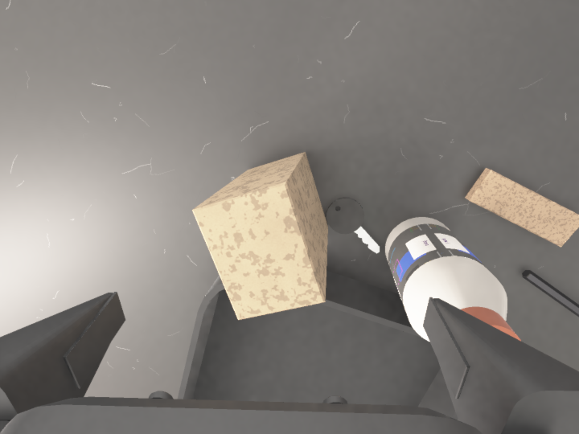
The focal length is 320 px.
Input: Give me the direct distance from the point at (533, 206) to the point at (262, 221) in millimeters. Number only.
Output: 188
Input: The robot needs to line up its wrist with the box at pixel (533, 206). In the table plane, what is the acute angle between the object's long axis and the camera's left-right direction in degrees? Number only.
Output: 26
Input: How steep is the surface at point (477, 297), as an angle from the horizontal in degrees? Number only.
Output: 62
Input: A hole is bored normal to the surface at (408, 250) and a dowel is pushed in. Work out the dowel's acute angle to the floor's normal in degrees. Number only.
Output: 90
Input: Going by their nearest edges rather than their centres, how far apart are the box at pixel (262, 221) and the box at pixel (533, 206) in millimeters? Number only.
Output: 97
